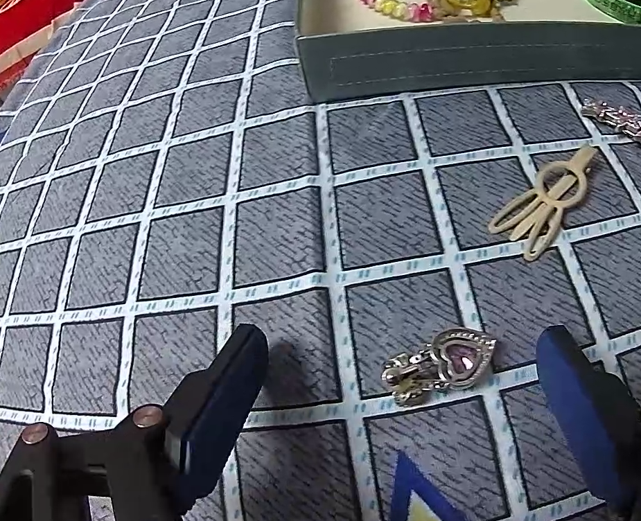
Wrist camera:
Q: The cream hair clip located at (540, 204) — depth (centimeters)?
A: The camera is 13.7cm from the cream hair clip located at (540, 204).
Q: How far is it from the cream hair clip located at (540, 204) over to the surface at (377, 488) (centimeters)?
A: Somewhere around 11.0cm.
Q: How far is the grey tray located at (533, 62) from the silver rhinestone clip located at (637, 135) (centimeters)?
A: Around 5.9cm.
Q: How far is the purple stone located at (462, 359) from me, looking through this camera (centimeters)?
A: It's roughly 11.7cm from the lens.
